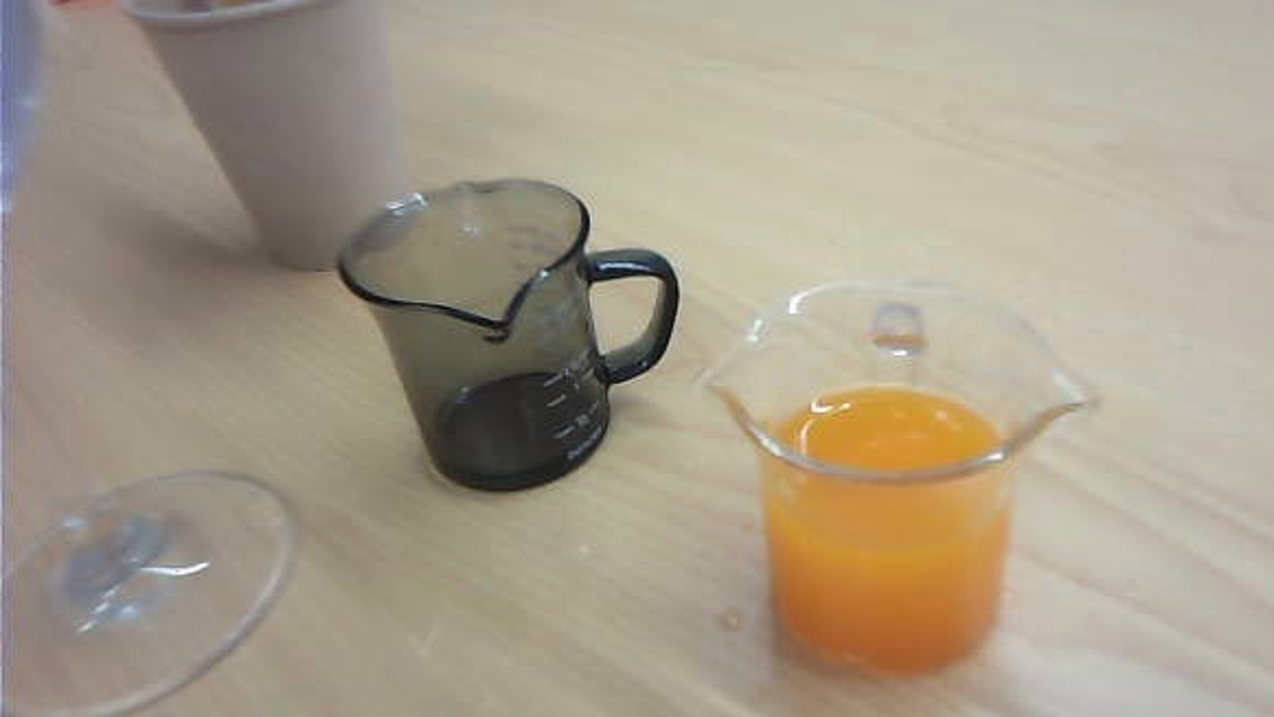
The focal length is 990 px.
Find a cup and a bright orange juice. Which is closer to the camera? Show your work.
Cup: at (279, 73), depth ≈ 30.2 cm
Bright orange juice: at (884, 566), depth ≈ 18.2 cm
Depths: 18.2 < 30.2
Closer to the camera: bright orange juice
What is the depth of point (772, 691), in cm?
20.3
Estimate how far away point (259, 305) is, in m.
0.336
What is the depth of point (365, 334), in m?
0.318
